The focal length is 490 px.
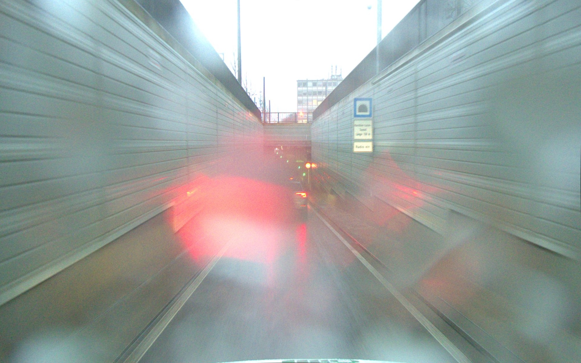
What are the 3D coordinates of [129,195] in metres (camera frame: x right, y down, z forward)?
(-2.10, 0.20, 6.20)

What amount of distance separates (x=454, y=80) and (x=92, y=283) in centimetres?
625

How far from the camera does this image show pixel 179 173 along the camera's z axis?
925cm

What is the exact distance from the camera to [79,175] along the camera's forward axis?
182 inches

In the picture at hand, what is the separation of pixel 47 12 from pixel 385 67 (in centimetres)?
1191

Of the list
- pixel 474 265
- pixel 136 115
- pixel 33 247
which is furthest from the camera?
pixel 474 265

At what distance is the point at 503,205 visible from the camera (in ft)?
21.1

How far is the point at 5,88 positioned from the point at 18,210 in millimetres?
841

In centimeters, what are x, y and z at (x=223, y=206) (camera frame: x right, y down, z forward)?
(-233, 87, 1586)

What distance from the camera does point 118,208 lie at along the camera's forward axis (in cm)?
572

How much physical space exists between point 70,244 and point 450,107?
6.34m

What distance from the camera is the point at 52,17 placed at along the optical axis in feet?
13.5

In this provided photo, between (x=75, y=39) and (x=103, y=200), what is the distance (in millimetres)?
1640

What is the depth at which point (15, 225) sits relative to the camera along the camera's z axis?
3498 millimetres

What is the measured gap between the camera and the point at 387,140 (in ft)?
49.1

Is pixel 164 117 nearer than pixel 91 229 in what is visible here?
No

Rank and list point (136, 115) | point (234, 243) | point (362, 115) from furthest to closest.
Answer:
1. point (362, 115)
2. point (234, 243)
3. point (136, 115)

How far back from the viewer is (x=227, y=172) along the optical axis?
17.2m

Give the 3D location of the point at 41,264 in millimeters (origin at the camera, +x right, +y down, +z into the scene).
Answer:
(-2042, 658, 3922)

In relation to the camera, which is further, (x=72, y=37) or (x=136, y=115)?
(x=136, y=115)

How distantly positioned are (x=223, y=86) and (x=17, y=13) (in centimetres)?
1306

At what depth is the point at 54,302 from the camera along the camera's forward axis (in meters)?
4.13
